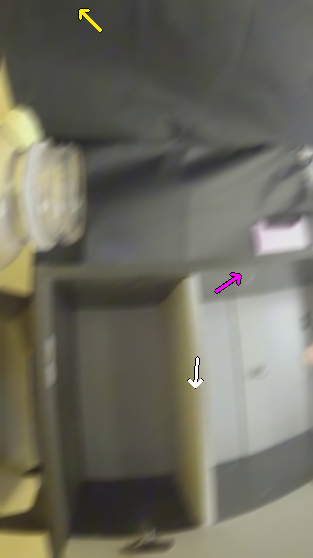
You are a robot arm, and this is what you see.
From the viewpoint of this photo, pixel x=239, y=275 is 469 mm away.
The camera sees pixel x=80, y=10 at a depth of 666 mm.
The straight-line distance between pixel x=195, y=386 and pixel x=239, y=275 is 173 mm.
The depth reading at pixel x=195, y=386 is 411 mm.
